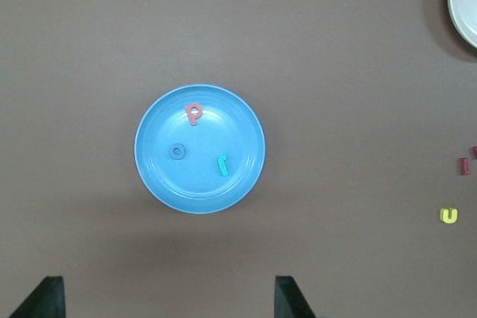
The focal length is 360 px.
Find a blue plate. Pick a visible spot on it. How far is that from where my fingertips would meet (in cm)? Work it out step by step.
Where the fingertips would meet: pixel (170, 283), depth: about 16.4 cm
Blue plate: pixel (163, 187), depth: about 55.1 cm
Ahead = object depth - fingertip depth = 55.1 - 16.4 = 38.7 cm
Right of the fingertips: about -3.6 cm
Down from the fingertips: about -0.4 cm
Straight-line distance = sqrt(ahead^2 + right^2 + down^2) = sqrt(38.7^2 + (-3.6)^2 + (-0.4)^2) = 38.9 cm
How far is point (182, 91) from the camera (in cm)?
53.5
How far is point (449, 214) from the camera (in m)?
0.580
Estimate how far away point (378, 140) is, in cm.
56.9
